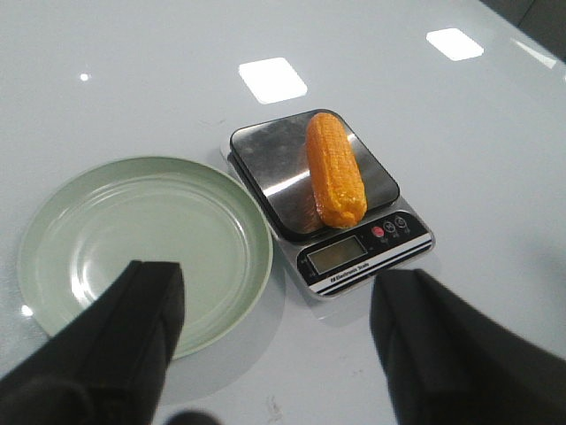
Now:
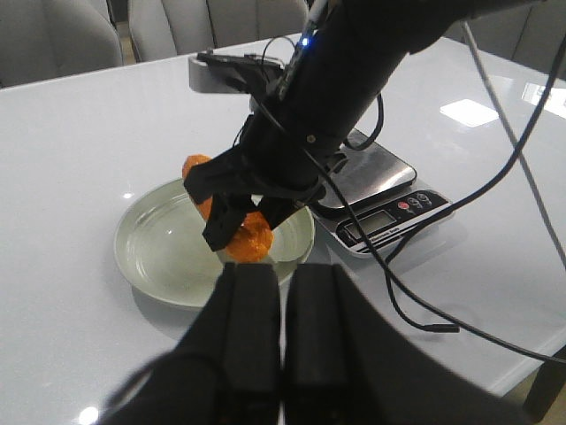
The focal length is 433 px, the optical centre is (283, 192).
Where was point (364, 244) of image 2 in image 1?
[327, 283]
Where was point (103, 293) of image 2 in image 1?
[3, 314]
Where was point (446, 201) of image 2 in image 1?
[426, 230]
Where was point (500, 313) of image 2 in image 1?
hidden
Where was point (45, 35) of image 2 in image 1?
out of view
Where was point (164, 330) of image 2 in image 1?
hidden
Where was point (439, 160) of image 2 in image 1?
[424, 163]
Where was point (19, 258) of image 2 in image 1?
out of view
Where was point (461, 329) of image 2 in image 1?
hidden
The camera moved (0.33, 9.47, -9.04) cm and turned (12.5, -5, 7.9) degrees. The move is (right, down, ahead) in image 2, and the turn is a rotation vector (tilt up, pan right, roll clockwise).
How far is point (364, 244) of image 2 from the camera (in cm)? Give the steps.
Match in image 1: (327, 283)
Lens distortion: small
Without the rotation = (327, 283) rotated by (-12.5, 5, -7.9) degrees = (390, 380)
Disparity in y = 380 - 244 = 136 px
Pixels from centre = 380 - 192 = 188 px
Depth = (focal length · move down - pixels from centre · move ahead) / disparity = (433 · 9.47 - 188 · (-9.04)) / 136 = (4100.51 - (-1699.52)) / 136 = 5800.03 / 136 = 42.6 cm
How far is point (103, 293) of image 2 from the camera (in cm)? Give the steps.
Match in image 1: (3, 314)
Lens distortion: small
Without the rotation = (3, 314) rotated by (-12.5, 5, -7.9) degrees = (56, 453)
Disparity in y = 453 - 293 = 160 px
Pixels from centre = 453 - 192 = 261 px
Depth = (focal length · move down - pixels from centre · move ahead) / disparity = (433 · 9.47 - 261 · (-9.04)) / 160 = (4100.51 - (-2359.44)) / 160 = 6459.95 / 160 = 40.4 cm
